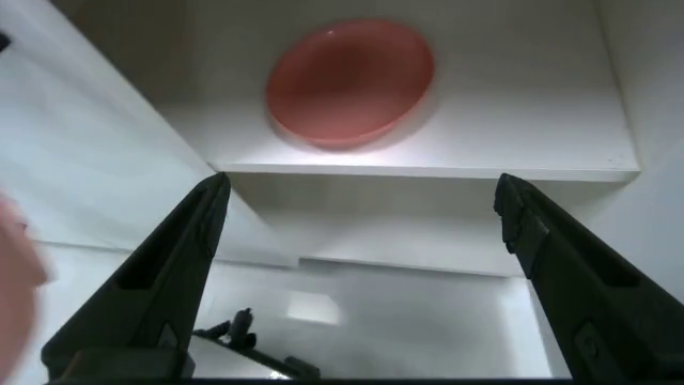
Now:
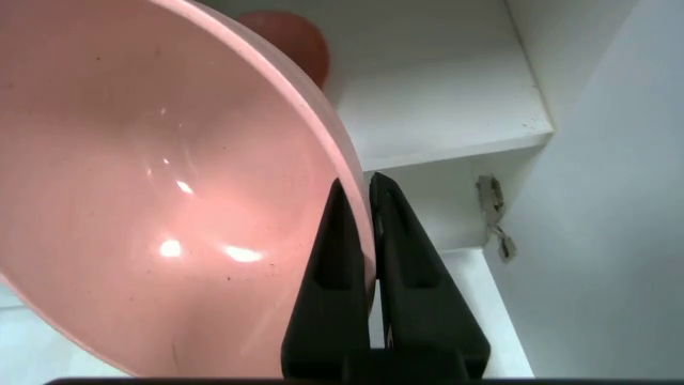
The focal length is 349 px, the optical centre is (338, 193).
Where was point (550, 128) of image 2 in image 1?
[637, 168]
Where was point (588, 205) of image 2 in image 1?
[663, 245]
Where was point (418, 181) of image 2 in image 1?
[475, 201]
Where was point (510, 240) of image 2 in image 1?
hidden
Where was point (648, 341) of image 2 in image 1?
out of view
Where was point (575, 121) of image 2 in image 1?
[665, 164]
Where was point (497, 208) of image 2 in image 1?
hidden
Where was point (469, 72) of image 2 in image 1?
[563, 104]
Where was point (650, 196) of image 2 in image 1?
out of view
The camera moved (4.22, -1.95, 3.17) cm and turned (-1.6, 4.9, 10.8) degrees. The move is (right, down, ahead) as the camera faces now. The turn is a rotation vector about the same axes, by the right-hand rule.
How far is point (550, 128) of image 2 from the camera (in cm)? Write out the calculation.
Match in image 1: (637, 168)
Lens distortion: small
Corrected for the turn = (637, 168) rotated by (1.6, -4.9, -10.8) degrees = (580, 111)
Parallax in x = 580 − 550 = 30 px
Pixels from centre = 580 − 338 = 242 px
Depth = (focal length × move right − pixels from centre × move ahead) / parallax = (349 × 4.22 − 242 × 3.17) / 30 = (1472.78 − 767.14) / 30 = 705.64 / 30 = 23.5 cm
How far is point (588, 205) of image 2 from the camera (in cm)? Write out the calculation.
Match in image 1: (663, 245)
Lens distortion: small
Corrected for the turn = (663, 245) rotated by (1.6, -4.9, -10.8) degrees = (614, 177)
Parallax in y = 177 − 205 = -28 px
Pixels from centre = 177 − 193 = -16 px
Depth = (focal length × move down − pixels from centre × move ahead) / parallax = (349 × (-1.95) − (-16) × 3.17) / (-28) = (-680.55 − (-50.72)) / (-28) = -629.83 / (-28) = 22.5 cm
